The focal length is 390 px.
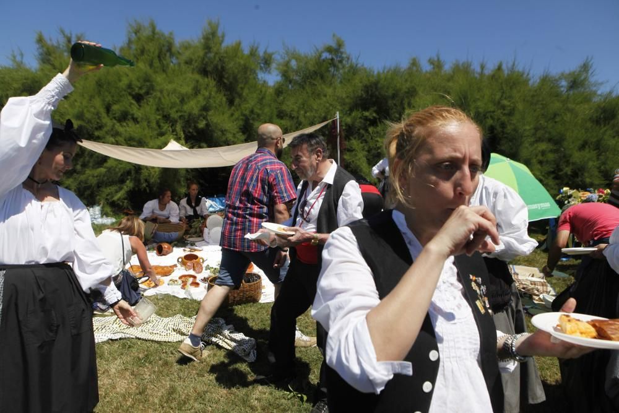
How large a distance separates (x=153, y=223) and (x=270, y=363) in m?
5.69

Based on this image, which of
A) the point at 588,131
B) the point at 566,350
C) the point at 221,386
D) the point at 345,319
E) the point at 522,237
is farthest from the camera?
the point at 588,131

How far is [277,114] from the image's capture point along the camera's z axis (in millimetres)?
11359

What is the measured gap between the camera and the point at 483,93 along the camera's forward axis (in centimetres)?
966

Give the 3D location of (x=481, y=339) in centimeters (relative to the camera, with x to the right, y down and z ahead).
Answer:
(49, 38, 111)

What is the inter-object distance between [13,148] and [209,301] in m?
1.99

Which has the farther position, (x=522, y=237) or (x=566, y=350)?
(x=522, y=237)

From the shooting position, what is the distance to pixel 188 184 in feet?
33.3

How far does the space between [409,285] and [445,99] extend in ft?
31.2

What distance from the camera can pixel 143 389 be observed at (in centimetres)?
298

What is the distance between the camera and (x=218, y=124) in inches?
408

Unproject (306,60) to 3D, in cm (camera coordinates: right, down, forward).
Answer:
(-10, -446, 1175)

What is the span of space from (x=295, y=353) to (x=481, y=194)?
85.1 inches

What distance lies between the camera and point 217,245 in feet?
25.5

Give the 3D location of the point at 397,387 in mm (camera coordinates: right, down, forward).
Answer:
(223, 459, 974)

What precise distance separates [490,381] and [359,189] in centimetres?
184

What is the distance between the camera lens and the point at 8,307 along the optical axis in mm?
1830

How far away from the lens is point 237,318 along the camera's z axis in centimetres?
429

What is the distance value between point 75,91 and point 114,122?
1.34 metres

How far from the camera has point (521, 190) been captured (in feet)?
17.5

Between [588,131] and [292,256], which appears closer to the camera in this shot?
[292,256]

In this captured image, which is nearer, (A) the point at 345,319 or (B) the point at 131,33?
(A) the point at 345,319

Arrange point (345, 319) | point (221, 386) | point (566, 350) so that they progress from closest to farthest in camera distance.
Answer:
point (345, 319) → point (566, 350) → point (221, 386)
